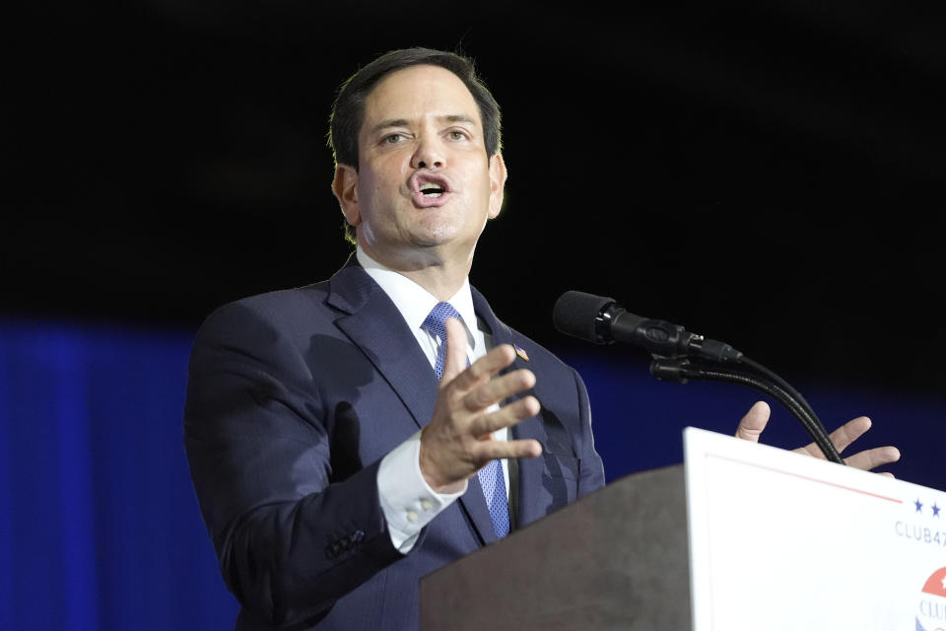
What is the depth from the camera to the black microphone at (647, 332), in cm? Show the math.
Edges: (552, 307), (742, 355)
Real size across the view ≈ 17.1 cm
Size in the image = sqrt((742 - 552)^2 + (355 - 307)^2) = 196 px
Focal length ≈ 4320 px
Depth = focal length * real size / size in the image = 4320 * 17.1 / 196 = 376.9 cm
